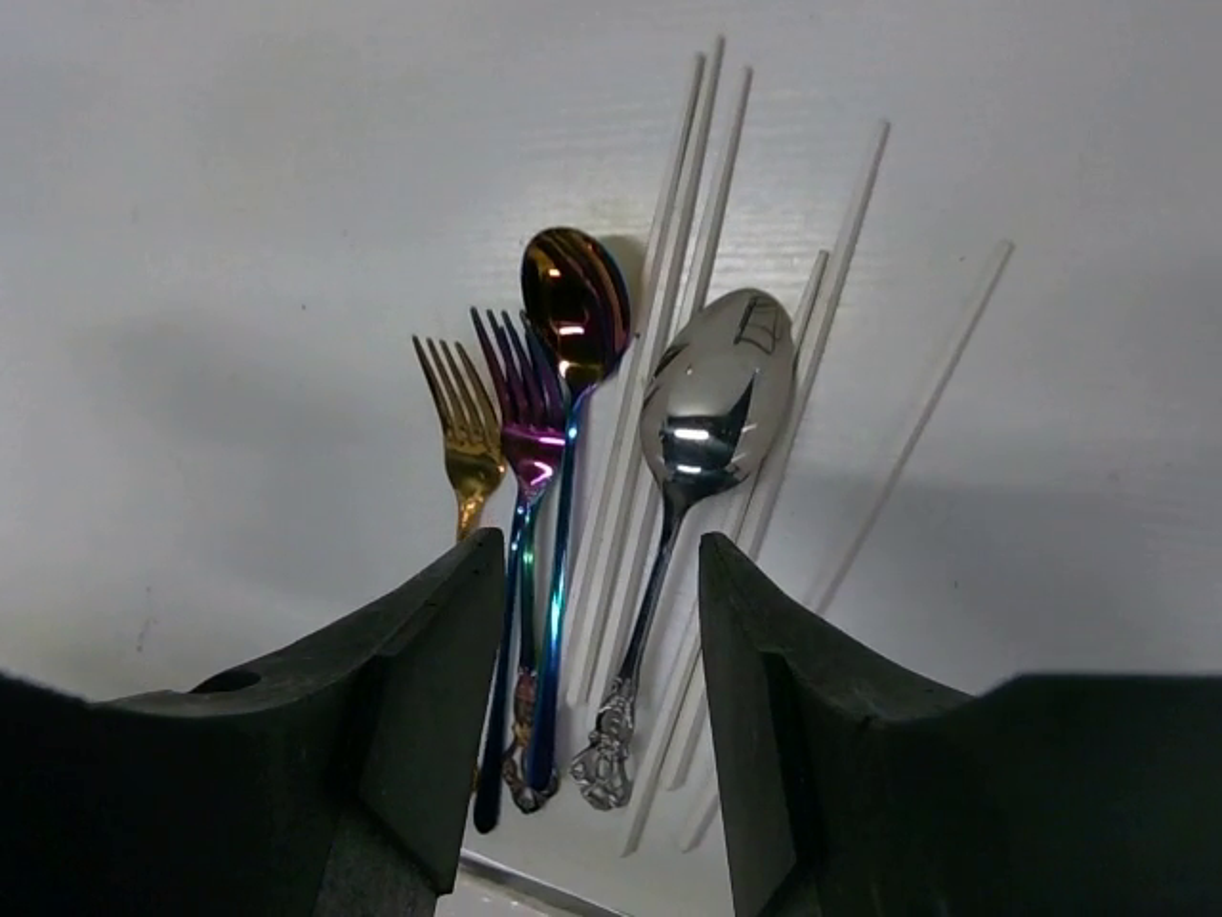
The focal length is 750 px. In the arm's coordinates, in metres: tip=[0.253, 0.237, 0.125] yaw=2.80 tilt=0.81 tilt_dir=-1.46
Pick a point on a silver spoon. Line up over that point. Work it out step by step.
Silver spoon: at (718, 392)
Spot straight below the gripper: (743, 468)
Offset right in the image ≈ -0.009 m
Offset up in the image ≈ 0.023 m
Image right, in the arm's axes = (cos(yaw), sin(yaw)) = (cos(2.80), sin(2.80)) = (-0.942, 0.335)
Image up, in the arm's axes = (-sin(yaw), cos(yaw)) = (-0.335, -0.942)
Move = offset right * image right + offset up * image up = -0.009 * (-0.942, 0.335) + 0.023 * (-0.335, -0.942) = (0.001, -0.025) m
Target = tip + move = (0.253, 0.237) + (0.001, -0.025) = (0.254, 0.212) m
Distance to move = sqrt(0.001^2 + (-0.025)^2) = 0.025 m
Lined up before the move (within 0.02 m)? 0.025 >= 0.02, so no
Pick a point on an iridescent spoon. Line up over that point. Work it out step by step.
Iridescent spoon: at (575, 295)
Spot straight below the gripper: (743, 468)
Offset right in the image ≈ -0.049 m
Offset up in the image ≈ 0.055 m
Image right, in the arm's axes = (cos(yaw), sin(yaw)) = (cos(2.80), sin(2.80)) = (-0.942, 0.335)
Image up, in the arm's axes = (-sin(yaw), cos(yaw)) = (-0.335, -0.942)
Move = offset right * image right + offset up * image up = -0.049 * (-0.942, 0.335) + 0.055 * (-0.335, -0.942) = (0.028, -0.068) m
Target = tip + move = (0.253, 0.237) + (0.028, -0.068) = (0.281, 0.169) m
Distance to move = sqrt(0.028^2 + (-0.068)^2) = 0.074 m
Lined up before the move (within 0.02 m)? 0.074 >= 0.02, so no
